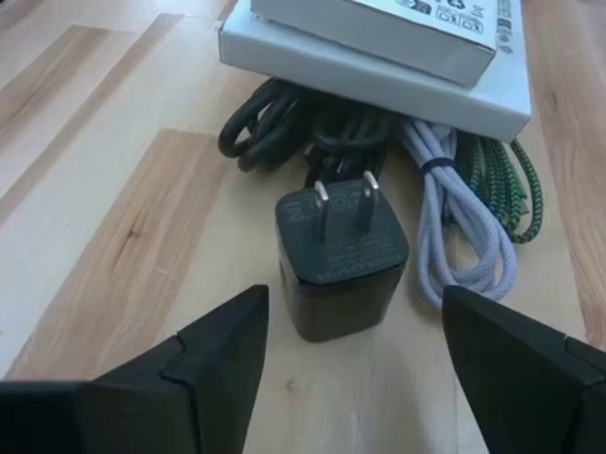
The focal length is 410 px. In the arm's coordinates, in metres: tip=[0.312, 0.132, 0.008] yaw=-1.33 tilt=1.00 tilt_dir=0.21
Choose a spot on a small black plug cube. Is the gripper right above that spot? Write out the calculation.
Small black plug cube: at (340, 257)
Going straight down, the gripper lands at: (358, 298)
Error right in the picture ≈ -0.006 m
Error up in the picture ≈ 0.007 m
Picture right, in the arm's axes = (cos(yaw), sin(yaw)) = (cos(-1.33), sin(-1.33)) = (0.238, -0.971)
Picture up, in the arm's axes = (-sin(yaw), cos(yaw)) = (0.971, 0.238)
Move = error right × picture right + error up × picture up = -0.006 × (0.238, -0.971) + 0.007 × (0.971, 0.238) = (0.005, 0.007) m
New position = tip + move = (0.312, 0.132) + (0.005, 0.007) = (0.317, 0.139) m
Length of the move = √(0.005² + 0.007²) = 0.009 m
Lined up (within 0.02 m)? 0.009 < 0.02, so yes
